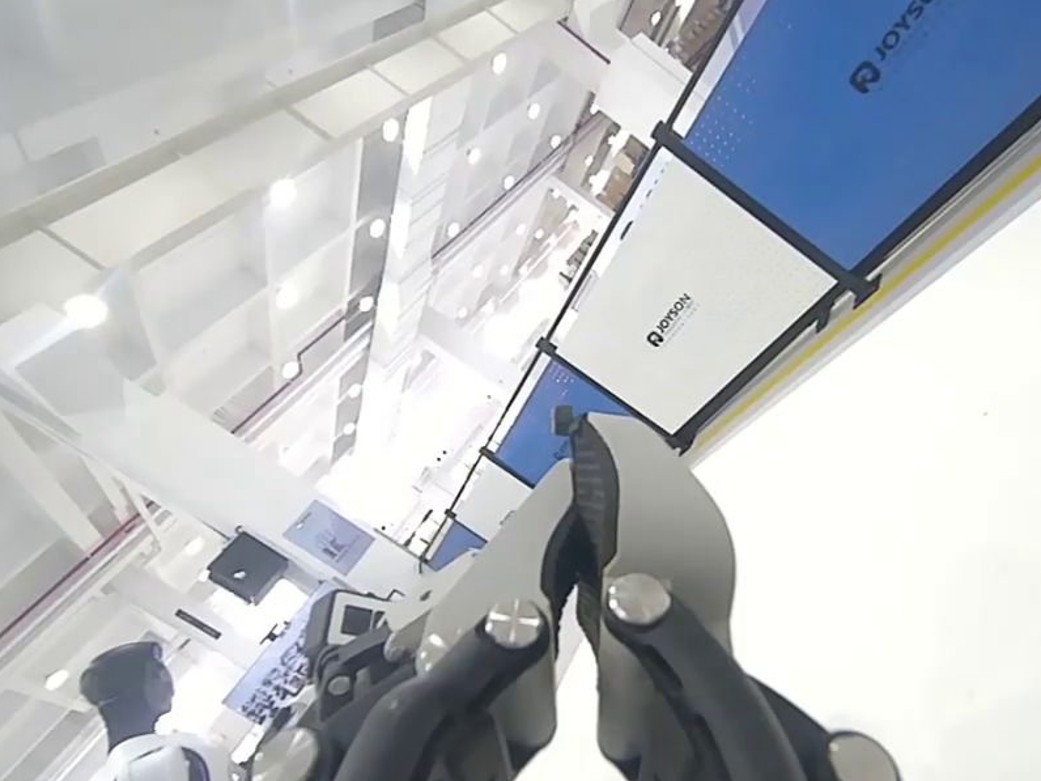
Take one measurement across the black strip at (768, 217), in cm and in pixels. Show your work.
Real size ≈ 98.4 cm
Edges: (655, 131), (860, 286)
Size in pixels = √((860 - 655)² + (286 - 131)²) = 257 px
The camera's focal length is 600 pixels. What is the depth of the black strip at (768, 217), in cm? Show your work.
Distance = focal length × real size / size in pixels = 600 × 98.4 / 257 = 229.7 cm
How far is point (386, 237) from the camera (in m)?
7.504
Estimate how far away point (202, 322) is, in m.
6.075
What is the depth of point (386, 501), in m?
7.490
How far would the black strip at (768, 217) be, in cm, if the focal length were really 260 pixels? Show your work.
Distance = focal length × real size / size in pixels = 260 × 98.4 / 257 = 99.5 cm
